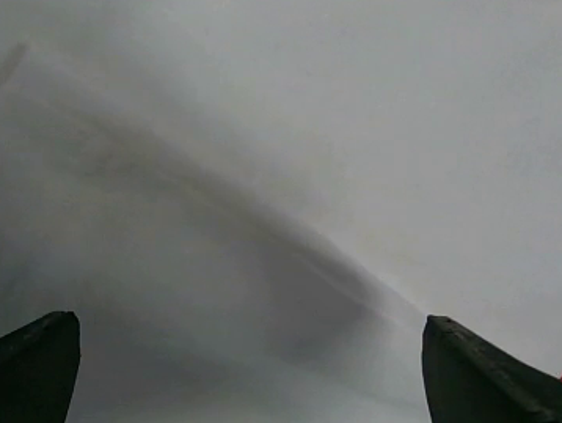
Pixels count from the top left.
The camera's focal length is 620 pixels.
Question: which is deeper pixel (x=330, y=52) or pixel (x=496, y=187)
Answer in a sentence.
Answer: Looking at pixel (x=330, y=52) and pixel (x=496, y=187), the one further back is pixel (x=496, y=187).

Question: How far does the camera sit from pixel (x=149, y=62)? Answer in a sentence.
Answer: Pixel (x=149, y=62) lies at roughly 13.7 centimeters from the camera.

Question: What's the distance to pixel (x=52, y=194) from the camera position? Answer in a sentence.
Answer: Pixel (x=52, y=194) is at a depth of 14.1 centimeters.

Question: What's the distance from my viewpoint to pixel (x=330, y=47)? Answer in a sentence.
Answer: From the lens, pixel (x=330, y=47) is about 14.8 centimeters away.

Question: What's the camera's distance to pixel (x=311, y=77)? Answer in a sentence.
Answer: The distance from the camera to pixel (x=311, y=77) is 14.9 centimeters.

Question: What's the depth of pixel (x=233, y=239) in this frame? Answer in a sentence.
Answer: From the lens, pixel (x=233, y=239) is about 15.9 centimeters away.

